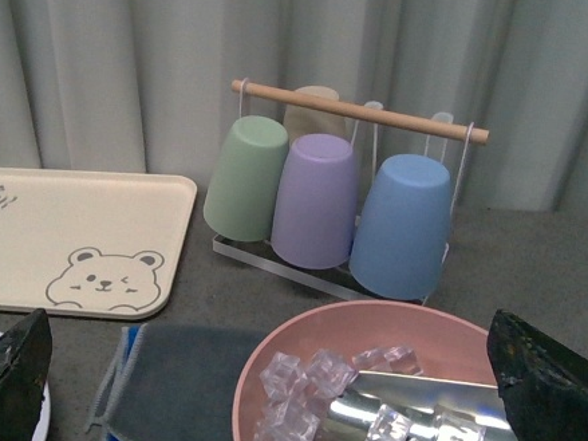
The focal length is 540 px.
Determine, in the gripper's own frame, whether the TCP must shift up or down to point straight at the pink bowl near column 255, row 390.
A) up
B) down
B)
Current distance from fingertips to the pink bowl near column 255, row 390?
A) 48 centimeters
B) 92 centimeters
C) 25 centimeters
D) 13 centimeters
C)
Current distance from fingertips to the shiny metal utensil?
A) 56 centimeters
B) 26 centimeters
B)
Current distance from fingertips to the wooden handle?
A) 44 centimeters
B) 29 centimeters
A)
